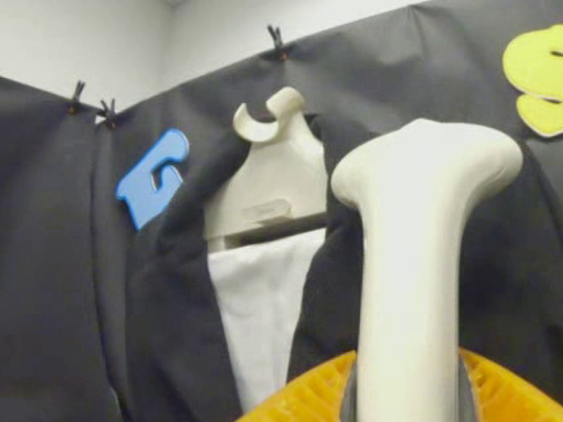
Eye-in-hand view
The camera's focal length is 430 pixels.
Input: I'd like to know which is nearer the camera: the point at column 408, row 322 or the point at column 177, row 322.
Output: the point at column 408, row 322
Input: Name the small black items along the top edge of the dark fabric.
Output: Binder clips
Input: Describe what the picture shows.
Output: A smooth off-white T-shaped object stands in front of a clipped-up black fabric backdrop, with an off-white hooked piece, white cloth, and blue and yellow shapes behind it.
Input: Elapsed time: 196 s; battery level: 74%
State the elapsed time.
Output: The elapsed time is 196 s.
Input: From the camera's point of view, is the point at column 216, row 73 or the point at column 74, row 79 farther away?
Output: the point at column 74, row 79
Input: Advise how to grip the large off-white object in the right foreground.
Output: Grasp it firmly around its shaft
